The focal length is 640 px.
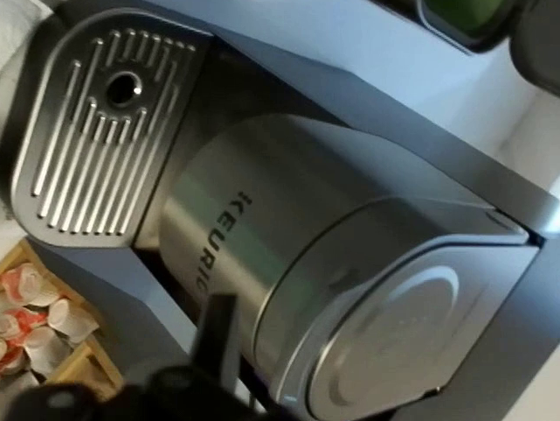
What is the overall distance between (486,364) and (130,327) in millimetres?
301

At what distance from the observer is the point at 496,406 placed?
518 mm

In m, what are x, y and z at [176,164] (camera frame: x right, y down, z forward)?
(-0.086, -0.037, 0.537)

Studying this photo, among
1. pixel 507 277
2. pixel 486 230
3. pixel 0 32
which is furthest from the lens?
pixel 0 32

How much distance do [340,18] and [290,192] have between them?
38.4 centimetres

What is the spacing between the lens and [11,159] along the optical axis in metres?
0.47

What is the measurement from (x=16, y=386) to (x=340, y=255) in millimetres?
406

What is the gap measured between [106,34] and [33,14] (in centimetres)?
5.0

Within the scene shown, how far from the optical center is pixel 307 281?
0.905 ft

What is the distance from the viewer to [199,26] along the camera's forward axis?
0.51 metres

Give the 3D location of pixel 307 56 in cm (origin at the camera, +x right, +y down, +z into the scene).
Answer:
(2.8, -15.1, 64.0)

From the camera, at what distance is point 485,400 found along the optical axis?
19.20 inches

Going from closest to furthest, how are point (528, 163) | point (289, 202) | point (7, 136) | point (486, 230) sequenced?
1. point (289, 202)
2. point (486, 230)
3. point (7, 136)
4. point (528, 163)

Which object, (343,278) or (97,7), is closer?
(343,278)

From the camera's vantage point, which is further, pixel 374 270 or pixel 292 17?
pixel 292 17

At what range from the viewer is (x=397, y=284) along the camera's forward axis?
0.28 meters

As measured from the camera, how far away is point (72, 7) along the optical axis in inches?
17.86

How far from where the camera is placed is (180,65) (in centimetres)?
50.2

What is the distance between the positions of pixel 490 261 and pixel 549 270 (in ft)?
0.32

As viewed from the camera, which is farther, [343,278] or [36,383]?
[36,383]

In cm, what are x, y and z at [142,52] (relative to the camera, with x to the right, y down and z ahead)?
(-10.0, -11.4, 47.5)

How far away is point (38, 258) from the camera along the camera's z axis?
527 mm

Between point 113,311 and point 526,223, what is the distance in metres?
0.35
